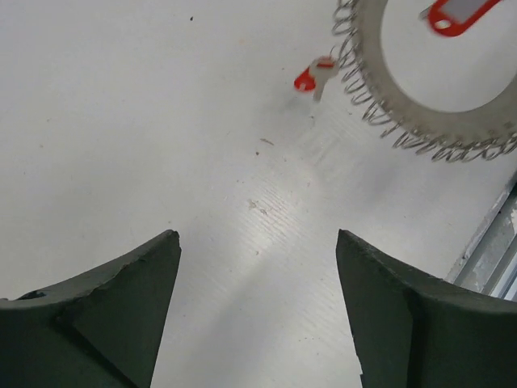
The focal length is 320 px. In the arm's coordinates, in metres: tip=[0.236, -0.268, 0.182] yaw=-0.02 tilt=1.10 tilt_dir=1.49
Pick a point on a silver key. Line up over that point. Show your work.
Silver key: at (324, 69)
Where the gripper would land: (241, 251)
Gap right in the image ≈ 0.066 m
Gap up in the image ≈ 0.156 m
Image right, in the arm's axes = (cos(yaw), sin(yaw)) = (cos(-0.02), sin(-0.02)) = (1.000, -0.020)
Image up, in the arm's axes = (-sin(yaw), cos(yaw)) = (0.020, 1.000)
Move = gap right × image right + gap up × image up = 0.066 × (1.000, -0.020) + 0.156 × (0.020, 1.000) = (0.069, 0.155) m
New position = tip + move = (0.236, -0.268) + (0.069, 0.155) = (0.305, -0.113) m
Distance to move = √(0.069² + 0.155²) = 0.170 m
Already lined up (within 0.02 m)? 0.170 ≥ 0.02, so no
